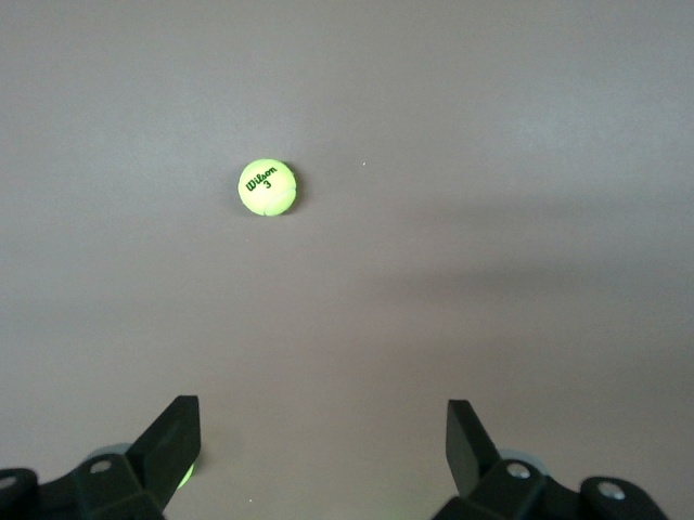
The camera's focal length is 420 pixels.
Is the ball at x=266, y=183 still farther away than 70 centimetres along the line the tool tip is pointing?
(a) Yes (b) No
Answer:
b
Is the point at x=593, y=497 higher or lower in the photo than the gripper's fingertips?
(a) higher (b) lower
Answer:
b
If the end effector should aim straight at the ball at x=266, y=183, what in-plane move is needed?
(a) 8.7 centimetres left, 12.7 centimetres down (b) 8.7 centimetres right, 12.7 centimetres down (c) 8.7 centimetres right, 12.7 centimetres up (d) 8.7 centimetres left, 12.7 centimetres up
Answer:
d
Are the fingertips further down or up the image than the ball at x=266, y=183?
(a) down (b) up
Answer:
a
